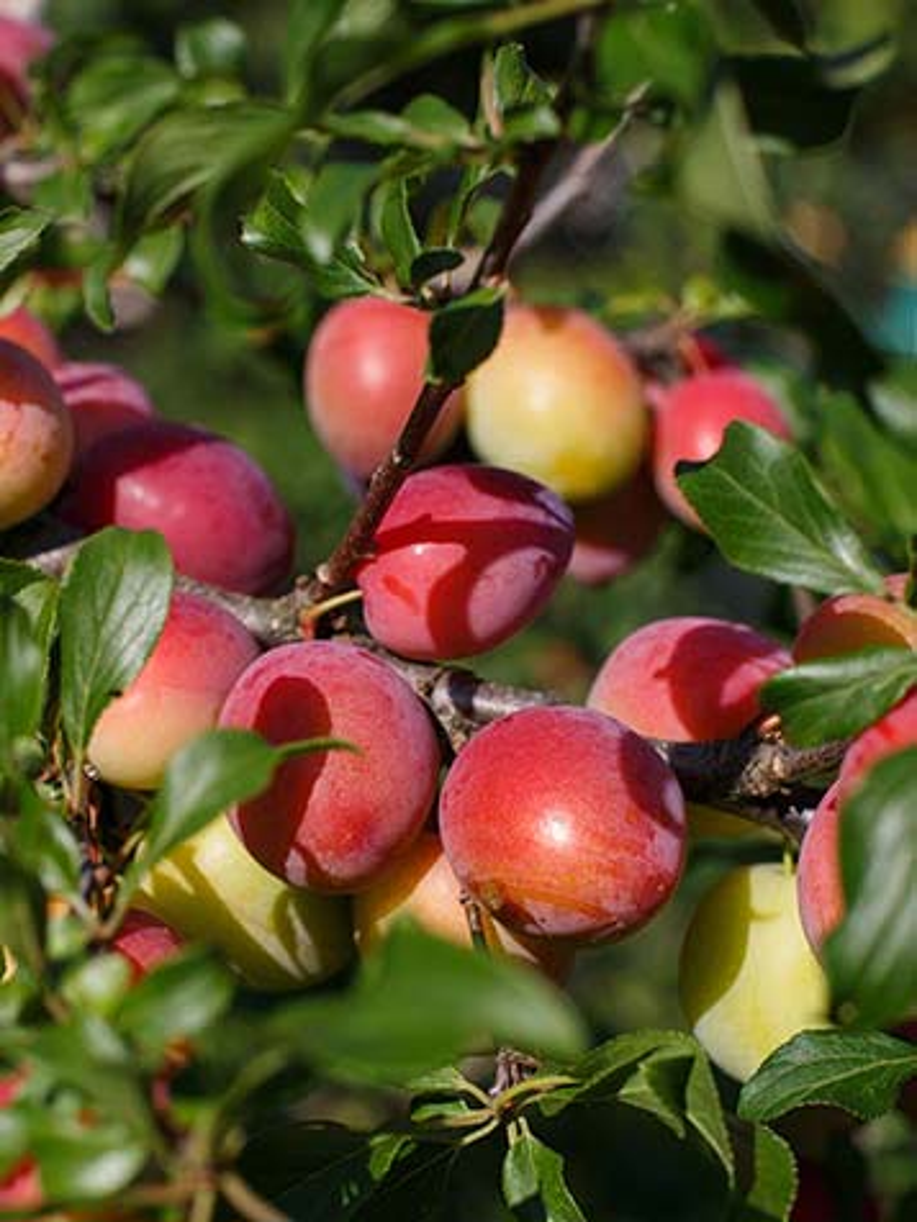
- the ripening plum at [563, 825] width, estimated: 4.0 centimeters
- camera-to-green leaf at [404, 1023] distance: 30.8 centimeters
